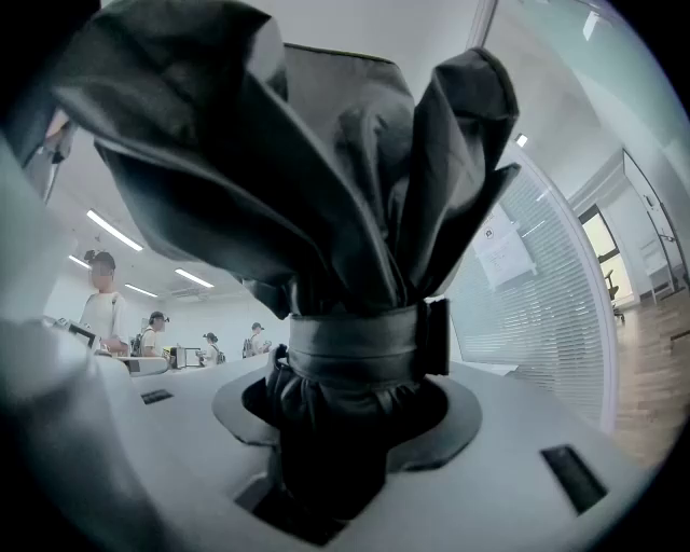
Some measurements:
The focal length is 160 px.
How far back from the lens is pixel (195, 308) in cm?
437
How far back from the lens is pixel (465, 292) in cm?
106
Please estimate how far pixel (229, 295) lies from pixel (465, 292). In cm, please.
557
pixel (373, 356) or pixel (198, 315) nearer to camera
pixel (373, 356)
